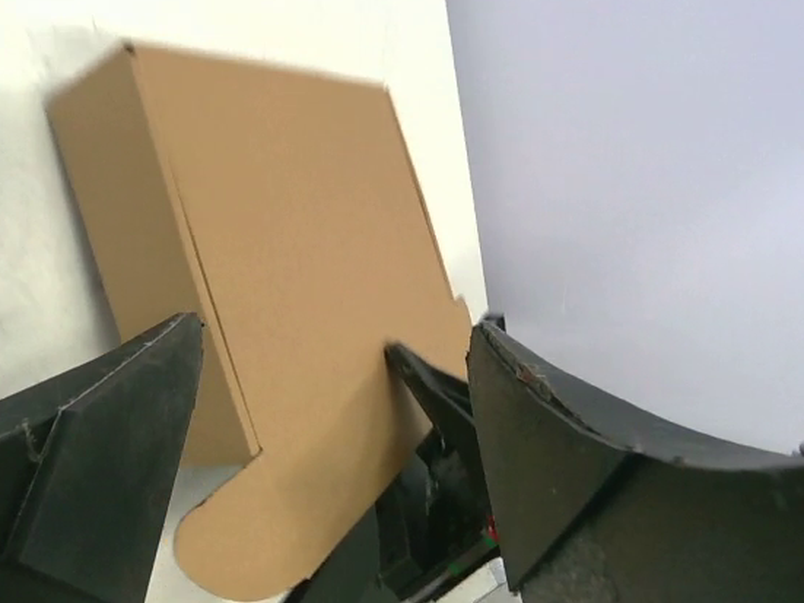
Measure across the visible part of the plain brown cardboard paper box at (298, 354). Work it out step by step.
True size ~ 23.9 cm
Edges: (213, 57), (349, 529)
Size in the image = sqrt((349 - 213)**2 + (529 - 57)**2) = 491 px
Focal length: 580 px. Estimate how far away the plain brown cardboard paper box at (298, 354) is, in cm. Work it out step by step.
Depth = focal length * true size / size in the image = 580 * 23.9 / 491 = 28.2 cm
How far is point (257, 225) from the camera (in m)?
0.28
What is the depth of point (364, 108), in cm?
39.8
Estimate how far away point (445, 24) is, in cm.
75.8
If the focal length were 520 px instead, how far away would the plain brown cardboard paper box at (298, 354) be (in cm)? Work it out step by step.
Depth = focal length * true size / size in the image = 520 * 23.9 / 491 = 25.3 cm
